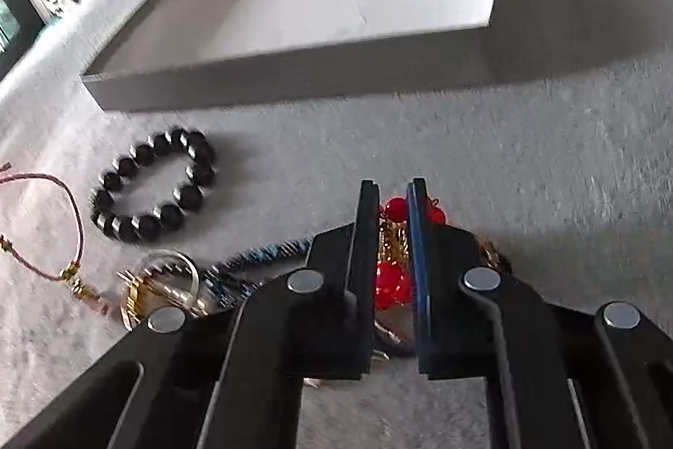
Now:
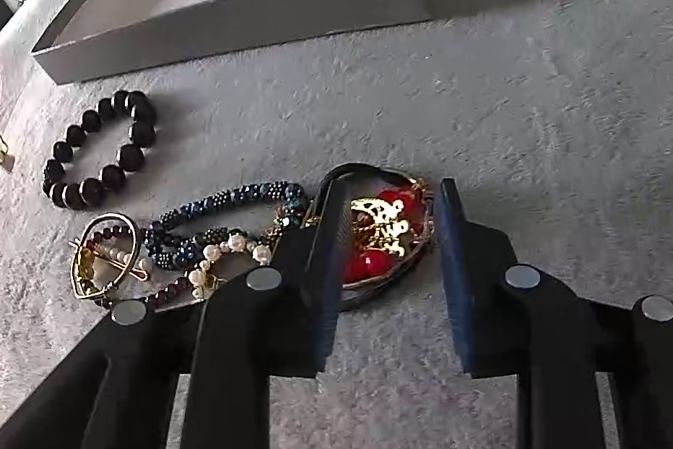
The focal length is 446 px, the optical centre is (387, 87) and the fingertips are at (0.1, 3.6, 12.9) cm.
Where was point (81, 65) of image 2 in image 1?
[131, 95]
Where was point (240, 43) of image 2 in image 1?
[301, 91]
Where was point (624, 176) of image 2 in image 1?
[670, 240]
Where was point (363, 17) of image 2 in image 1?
[427, 77]
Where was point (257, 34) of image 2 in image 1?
[318, 84]
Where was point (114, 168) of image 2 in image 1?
[172, 207]
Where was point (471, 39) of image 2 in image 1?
[533, 106]
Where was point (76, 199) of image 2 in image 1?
[128, 232]
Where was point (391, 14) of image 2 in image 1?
[455, 75]
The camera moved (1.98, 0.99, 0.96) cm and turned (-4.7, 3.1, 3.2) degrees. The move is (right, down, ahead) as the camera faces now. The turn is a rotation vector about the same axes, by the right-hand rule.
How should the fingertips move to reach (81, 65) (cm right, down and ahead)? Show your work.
In image 1: (131, 95)
Lens distortion: too large to triangulate
Depth by eye ≈ 25.4 cm
Right of the camera ≈ -21.1 cm
Down from the camera ≈ -1.5 cm
Offset = (right, down, depth) - fingertips = (-21.1, -1.5, 25.4) - (0.1, 3.6, 12.9) = (-21.2, -5.1, 12.5) cm
If I closed now, would that point be between the fingertips? no
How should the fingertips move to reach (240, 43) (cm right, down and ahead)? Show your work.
In image 1: (301, 91)
Lens distortion: too large to triangulate
Depth by eye ≈ 23.2 cm
Right of the camera ≈ -8.0 cm
Down from the camera ≈ -2.4 cm
Offset = (right, down, depth) - fingertips = (-8.0, -2.4, 23.2) - (0.1, 3.6, 12.9) = (-8.1, -6.0, 10.3) cm
If I closed now, would that point be between the fingertips? no
